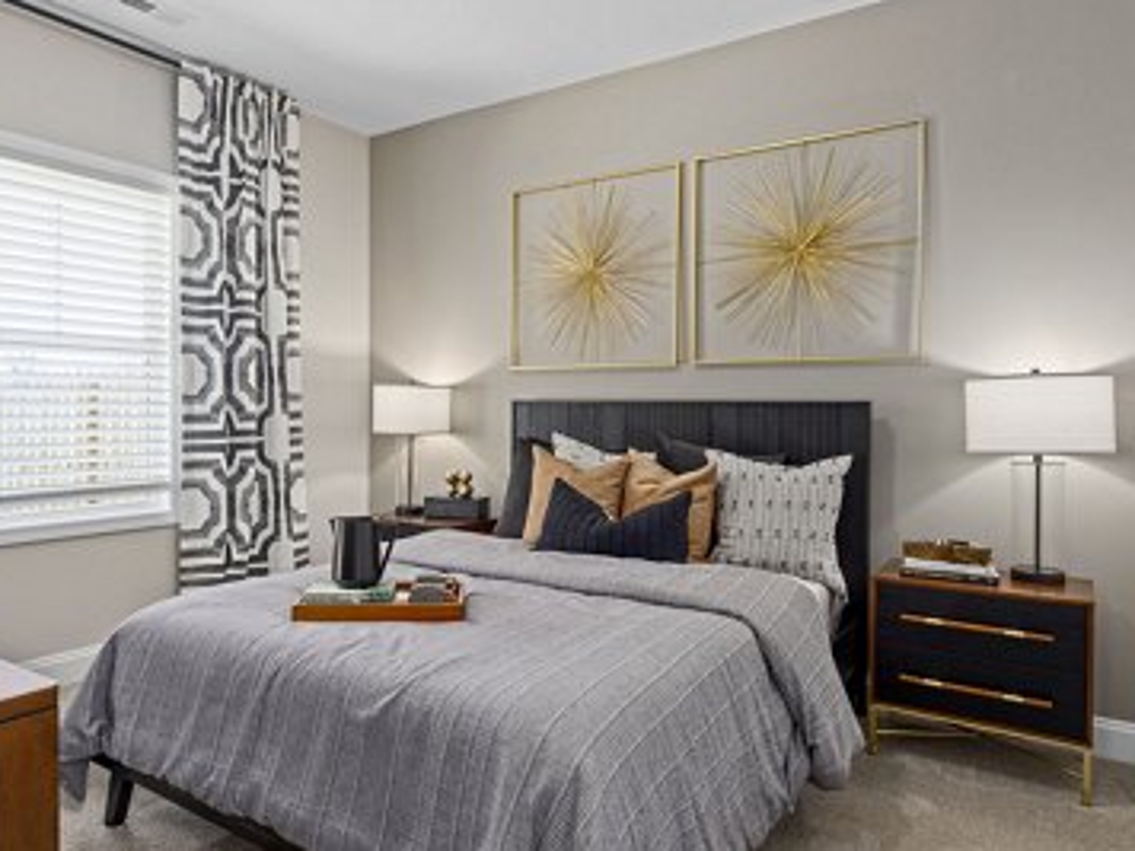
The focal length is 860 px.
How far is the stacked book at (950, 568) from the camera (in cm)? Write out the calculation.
Edges: (900, 567), (999, 574)
Actual size ≈ 32.2 cm
Size in pixels = √((999 - 900)² + (574 - 567)²) = 99 px
Depth = focal length · actual size / size in pixels = 860 · 32.2 / 99 = 279.7 cm
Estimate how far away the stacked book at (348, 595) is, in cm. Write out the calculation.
Edges: (300, 593), (397, 594)
Actual size ≈ 25.7 cm
Size in pixels = √((397 - 300)² + (594 - 593)²) = 97 px
Depth = focal length · actual size / size in pixels = 860 · 25.7 / 97 = 227.9 cm
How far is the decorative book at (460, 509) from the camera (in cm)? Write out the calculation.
Edges: (422, 507), (490, 509)
Actual size ≈ 32.9 cm
Size in pixels = √((490 - 422)² + (509 - 507)²) = 68 px
Depth = focal length · actual size / size in pixels = 860 · 32.9 / 68 = 416.1 cm
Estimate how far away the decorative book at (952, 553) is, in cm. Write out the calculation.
Edges: (901, 545), (992, 556)
Actual size ≈ 30.5 cm
Size in pixels = √((992 - 901)² + (556 - 545)²) = 92 px
Depth = focal length · actual size / size in pixels = 860 · 30.5 / 92 = 285.1 cm
